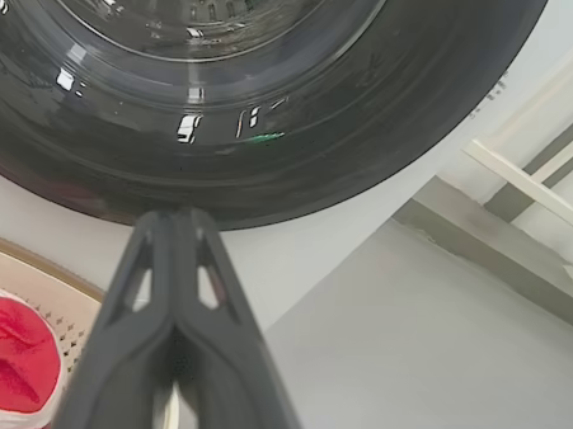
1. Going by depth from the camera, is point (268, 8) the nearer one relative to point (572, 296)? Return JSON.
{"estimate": true}
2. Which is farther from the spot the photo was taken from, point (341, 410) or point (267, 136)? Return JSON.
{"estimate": "point (341, 410)"}
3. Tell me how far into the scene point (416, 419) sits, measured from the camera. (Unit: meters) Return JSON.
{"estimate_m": 1.092}
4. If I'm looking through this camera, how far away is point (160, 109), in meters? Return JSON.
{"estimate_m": 0.516}
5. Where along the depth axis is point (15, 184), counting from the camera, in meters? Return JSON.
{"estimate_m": 0.492}
